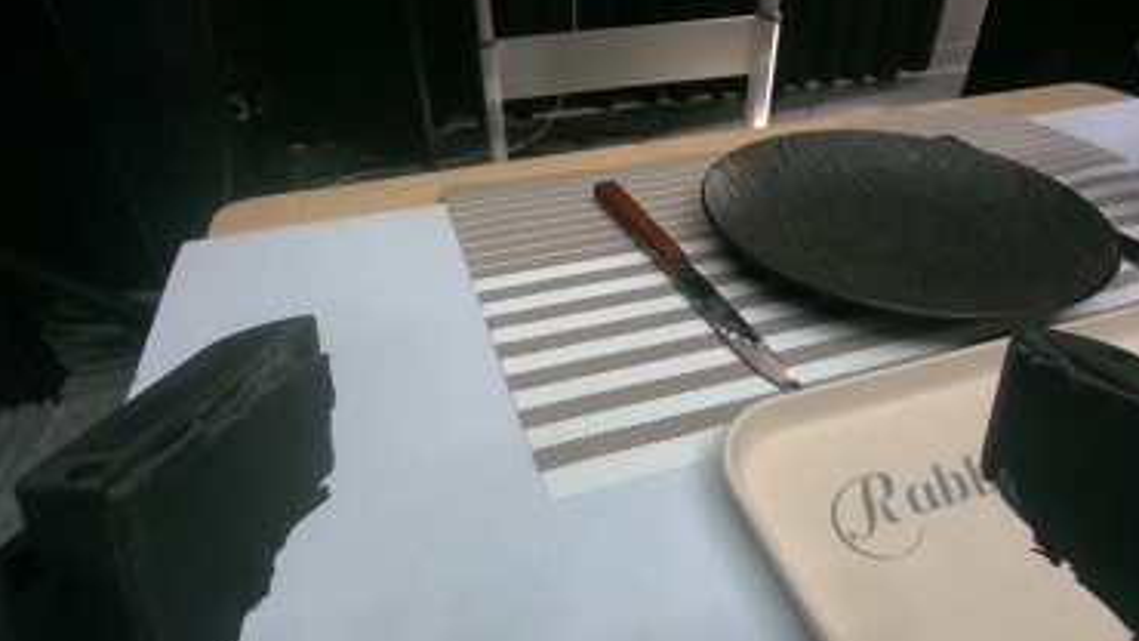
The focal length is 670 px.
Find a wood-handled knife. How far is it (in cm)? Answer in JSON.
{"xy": [691, 278], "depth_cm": 33.8}
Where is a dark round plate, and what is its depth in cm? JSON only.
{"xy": [912, 217], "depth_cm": 37.5}
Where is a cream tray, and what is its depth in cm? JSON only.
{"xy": [894, 565], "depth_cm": 20.8}
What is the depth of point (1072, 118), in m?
0.523
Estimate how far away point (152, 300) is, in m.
1.289
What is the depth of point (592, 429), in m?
0.261
